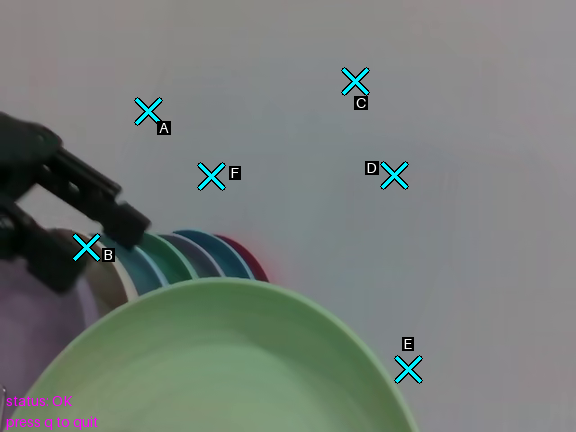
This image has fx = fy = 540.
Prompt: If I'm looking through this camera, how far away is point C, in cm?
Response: 53.2

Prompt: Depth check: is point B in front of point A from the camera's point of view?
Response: Yes.

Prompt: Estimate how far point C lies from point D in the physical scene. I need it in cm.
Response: 10.3

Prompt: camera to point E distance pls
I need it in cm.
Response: 47.5

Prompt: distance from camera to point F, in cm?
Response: 61.1

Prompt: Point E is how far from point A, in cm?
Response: 42.7

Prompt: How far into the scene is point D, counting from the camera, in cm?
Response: 50.3

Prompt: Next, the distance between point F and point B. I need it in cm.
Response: 20.9

